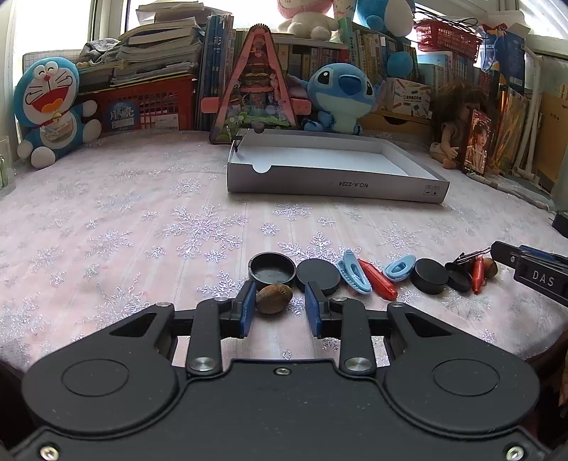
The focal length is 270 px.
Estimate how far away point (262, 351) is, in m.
0.14
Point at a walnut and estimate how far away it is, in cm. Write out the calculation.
Location: (274, 299)
Opposite edges: (274, 283), (274, 314)
Apparent span = 314 - 283 = 31 px
Actual span: about 1.9 cm
Distance from the camera = focal length * actual span / apparent span = 270 * 1.9 / 31 = 16.5 cm
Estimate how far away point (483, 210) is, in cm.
33.1
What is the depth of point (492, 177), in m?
0.50
